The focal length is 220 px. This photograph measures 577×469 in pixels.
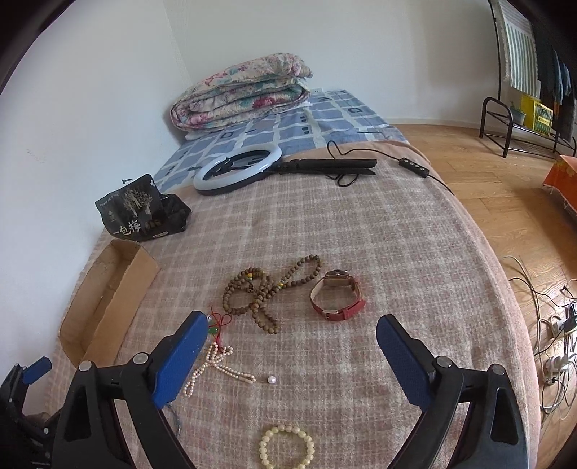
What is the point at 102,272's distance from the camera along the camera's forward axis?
1.199 ft

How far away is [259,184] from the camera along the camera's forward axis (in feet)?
1.557

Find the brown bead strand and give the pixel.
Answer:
(260, 292)

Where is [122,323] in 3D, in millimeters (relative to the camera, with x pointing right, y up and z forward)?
(-281, -123, 279)

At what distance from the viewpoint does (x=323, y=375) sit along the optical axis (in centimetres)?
20.3

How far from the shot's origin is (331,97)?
3.449 ft

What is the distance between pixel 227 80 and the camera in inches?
31.17

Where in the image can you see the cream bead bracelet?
(287, 447)

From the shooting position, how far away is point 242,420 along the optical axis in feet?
0.603

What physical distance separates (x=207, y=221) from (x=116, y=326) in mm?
272

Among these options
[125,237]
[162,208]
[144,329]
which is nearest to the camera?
[144,329]

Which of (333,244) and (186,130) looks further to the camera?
(186,130)

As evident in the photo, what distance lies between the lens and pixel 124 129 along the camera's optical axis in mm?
640

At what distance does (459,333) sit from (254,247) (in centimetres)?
31.5

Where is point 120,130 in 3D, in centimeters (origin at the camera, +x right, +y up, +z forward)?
(-70.9, 50.3, 61.5)

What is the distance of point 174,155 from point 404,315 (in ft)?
3.910

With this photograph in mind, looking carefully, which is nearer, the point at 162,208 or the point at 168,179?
the point at 162,208

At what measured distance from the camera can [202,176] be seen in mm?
562

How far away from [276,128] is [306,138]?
223mm
